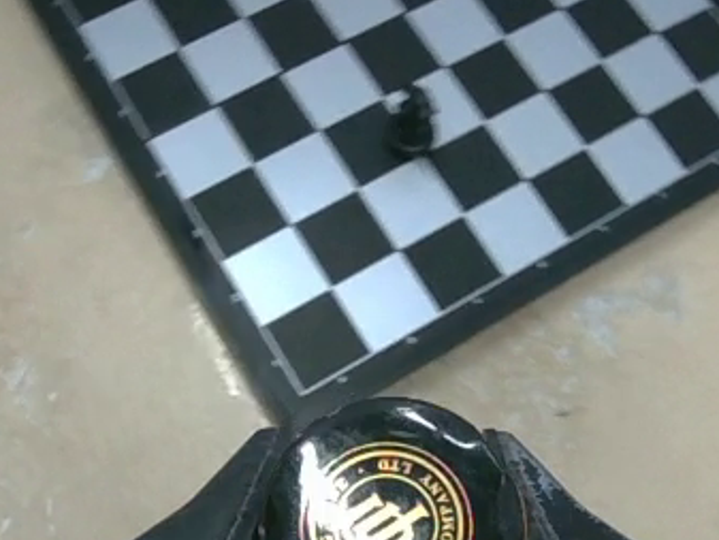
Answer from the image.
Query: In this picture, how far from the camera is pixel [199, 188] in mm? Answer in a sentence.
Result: Measured from the camera, pixel [199, 188] is 431 millimetres away.
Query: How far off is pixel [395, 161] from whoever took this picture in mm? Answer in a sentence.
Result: Pixel [395, 161] lies at roughly 439 millimetres from the camera.
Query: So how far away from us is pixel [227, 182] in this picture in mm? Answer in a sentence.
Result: The depth of pixel [227, 182] is 433 millimetres.
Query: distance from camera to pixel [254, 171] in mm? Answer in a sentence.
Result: From where the picture was taken, pixel [254, 171] is about 435 millimetres away.
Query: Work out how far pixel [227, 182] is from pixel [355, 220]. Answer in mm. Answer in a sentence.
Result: In the real scene, pixel [227, 182] and pixel [355, 220] are separated by 62 millimetres, point to point.
